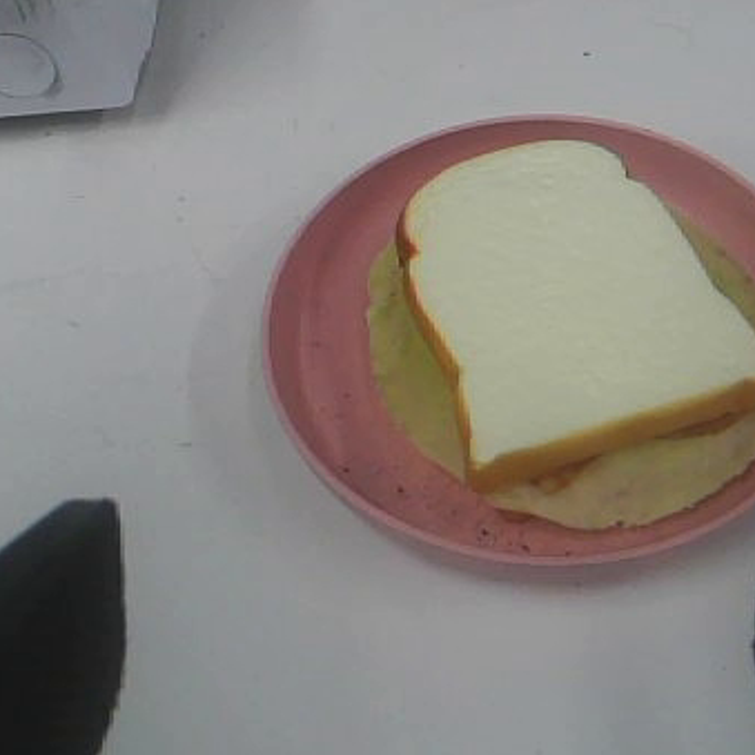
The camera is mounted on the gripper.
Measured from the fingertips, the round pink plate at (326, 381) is 305 millimeters away.
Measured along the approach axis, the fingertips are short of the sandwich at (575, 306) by 253 millimeters.
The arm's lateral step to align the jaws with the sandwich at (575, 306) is 51 millimeters to the right.
